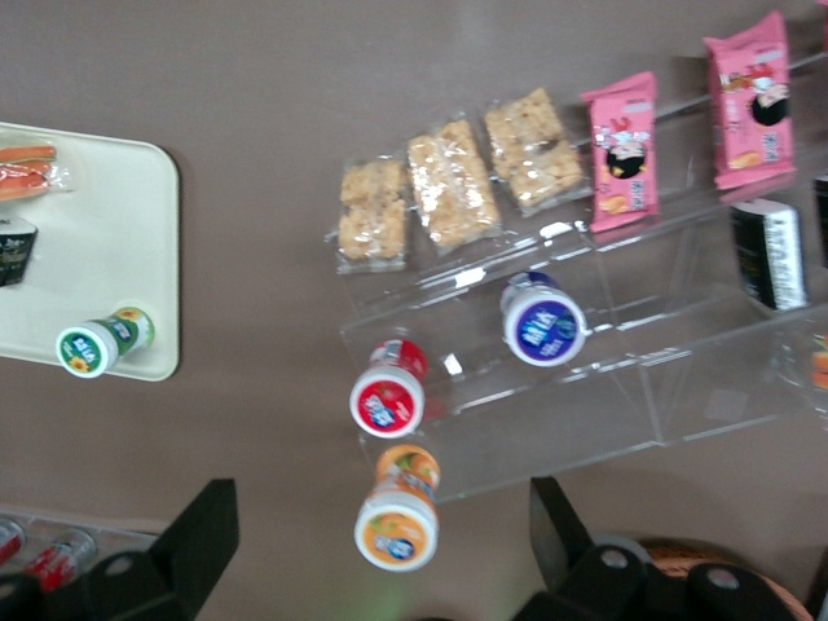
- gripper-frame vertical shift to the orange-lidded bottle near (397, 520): 10.9 cm down
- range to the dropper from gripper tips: no dropper visible
